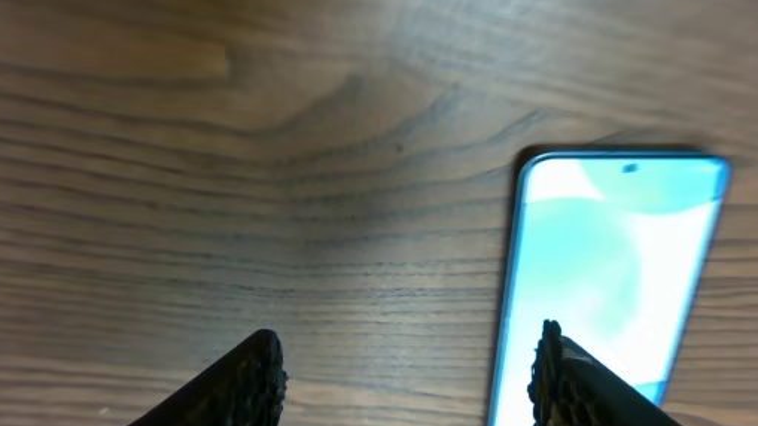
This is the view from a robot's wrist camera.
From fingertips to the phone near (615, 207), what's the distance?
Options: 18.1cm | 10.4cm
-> 10.4cm
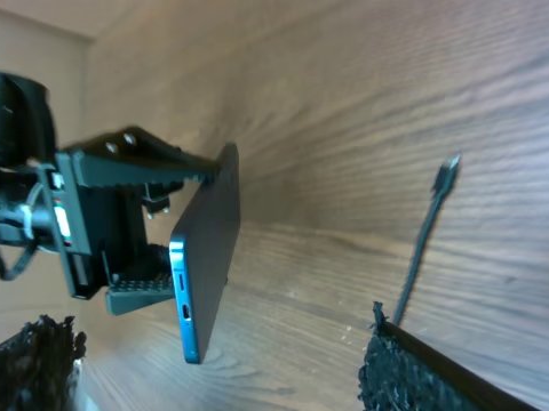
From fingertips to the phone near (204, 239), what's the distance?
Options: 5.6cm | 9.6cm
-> 9.6cm
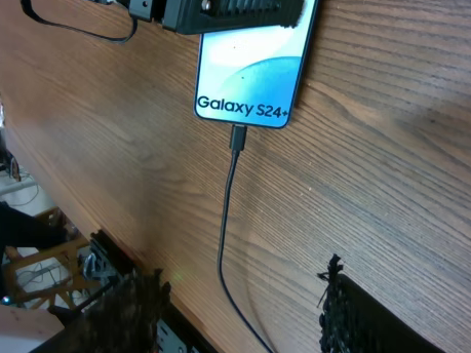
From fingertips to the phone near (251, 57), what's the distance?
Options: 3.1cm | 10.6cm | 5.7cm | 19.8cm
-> 19.8cm
